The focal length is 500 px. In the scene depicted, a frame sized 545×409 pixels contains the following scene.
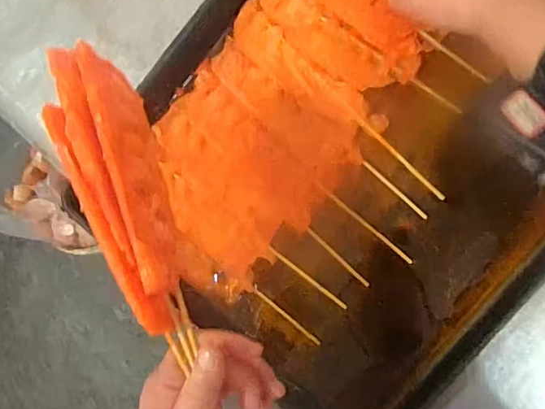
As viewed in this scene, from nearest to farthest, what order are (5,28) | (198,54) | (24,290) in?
1. (198,54)
2. (5,28)
3. (24,290)

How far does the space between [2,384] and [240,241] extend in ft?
4.102

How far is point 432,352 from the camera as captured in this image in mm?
472

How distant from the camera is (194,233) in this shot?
513 millimetres

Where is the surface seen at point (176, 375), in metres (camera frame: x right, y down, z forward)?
(-0.061, 0.110, 0.315)

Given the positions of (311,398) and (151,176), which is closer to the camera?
(151,176)

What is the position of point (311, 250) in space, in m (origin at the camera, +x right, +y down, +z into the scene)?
(0.040, 0.046, 0.496)

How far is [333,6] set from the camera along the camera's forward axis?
497 mm

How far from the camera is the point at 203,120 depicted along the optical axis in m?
0.517

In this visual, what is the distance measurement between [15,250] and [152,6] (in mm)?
1032

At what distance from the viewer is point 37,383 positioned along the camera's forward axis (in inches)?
53.34

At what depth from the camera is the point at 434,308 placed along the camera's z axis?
0.477m

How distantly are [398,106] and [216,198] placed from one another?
0.201 m

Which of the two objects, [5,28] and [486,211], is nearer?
[486,211]

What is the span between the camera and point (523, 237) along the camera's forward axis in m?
0.468

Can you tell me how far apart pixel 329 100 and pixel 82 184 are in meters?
0.273

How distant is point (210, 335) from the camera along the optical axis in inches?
12.86

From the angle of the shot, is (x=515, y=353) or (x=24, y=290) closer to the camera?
(x=515, y=353)

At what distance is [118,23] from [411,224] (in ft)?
1.233

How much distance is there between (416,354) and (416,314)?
0.130ft

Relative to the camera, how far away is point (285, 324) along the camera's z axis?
501 mm

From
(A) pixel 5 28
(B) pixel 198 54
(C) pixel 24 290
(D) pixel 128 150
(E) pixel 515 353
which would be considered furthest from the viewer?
(C) pixel 24 290

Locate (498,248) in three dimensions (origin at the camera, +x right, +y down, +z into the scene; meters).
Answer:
(0.218, 0.043, 0.472)
